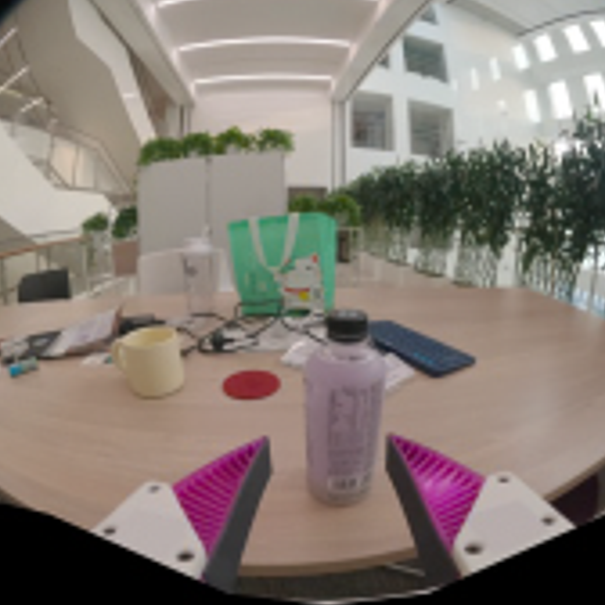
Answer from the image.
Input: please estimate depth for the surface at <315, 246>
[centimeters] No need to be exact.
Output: Somewhere near 75 cm.
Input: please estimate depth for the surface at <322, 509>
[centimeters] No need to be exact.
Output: Somewhere near 23 cm.
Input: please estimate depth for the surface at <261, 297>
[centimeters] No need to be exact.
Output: Somewhere near 80 cm.
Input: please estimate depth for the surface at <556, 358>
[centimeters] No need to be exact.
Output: Somewhere near 49 cm.
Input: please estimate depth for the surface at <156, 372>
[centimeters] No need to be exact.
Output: Somewhere near 41 cm.
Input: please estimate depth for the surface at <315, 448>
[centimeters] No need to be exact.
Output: Somewhere near 23 cm.
